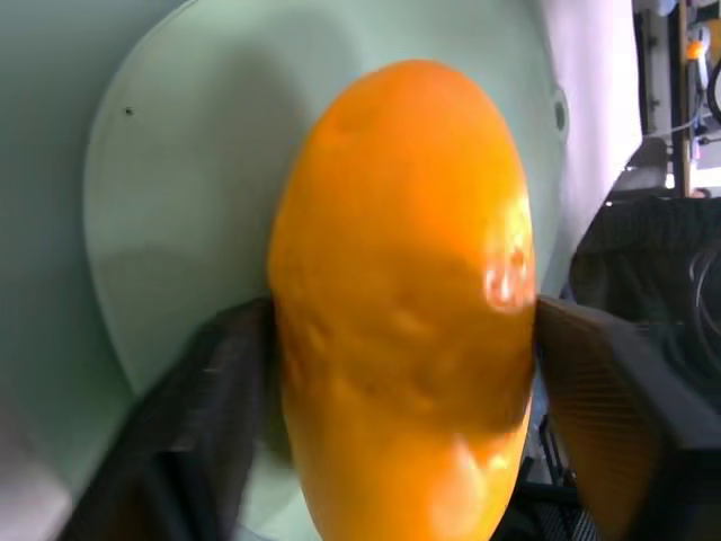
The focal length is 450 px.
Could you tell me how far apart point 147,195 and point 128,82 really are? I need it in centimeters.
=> About 2.1 cm, straight-line.
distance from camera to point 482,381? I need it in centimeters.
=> 7.9 cm, roughly.
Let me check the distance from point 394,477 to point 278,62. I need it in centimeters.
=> Approximately 9.3 cm.
